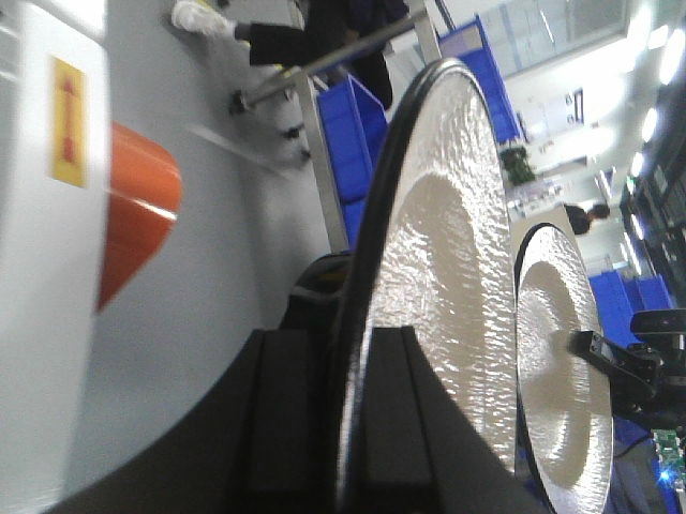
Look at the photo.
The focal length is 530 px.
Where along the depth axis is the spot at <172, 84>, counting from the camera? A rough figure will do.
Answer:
1.9 m
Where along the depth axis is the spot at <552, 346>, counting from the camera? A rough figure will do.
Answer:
0.4 m
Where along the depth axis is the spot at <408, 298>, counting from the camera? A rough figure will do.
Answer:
0.2 m
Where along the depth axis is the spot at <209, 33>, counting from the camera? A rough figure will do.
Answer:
2.1 m
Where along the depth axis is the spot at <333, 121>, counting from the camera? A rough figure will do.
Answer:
2.0 m
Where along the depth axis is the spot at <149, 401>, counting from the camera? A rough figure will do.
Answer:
1.4 m
